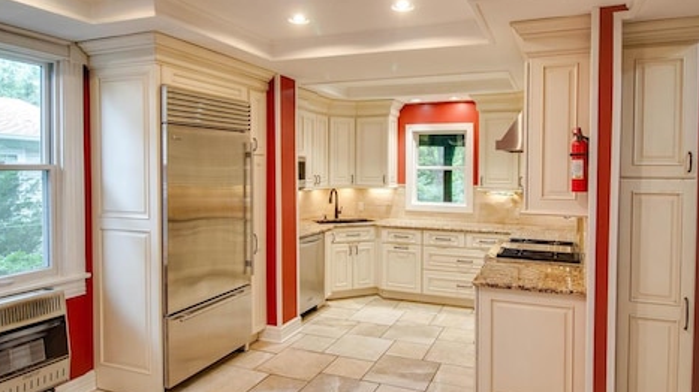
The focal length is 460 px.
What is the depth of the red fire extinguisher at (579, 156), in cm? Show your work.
Edge pixels: (579, 127), (579, 193)
Actual size ≈ 36.7 cm
Size in pixels = 193 − 127 = 66 px
Depth = focal length × actual size / size in pixels = 460 × 36.7 / 66 = 255.8 cm
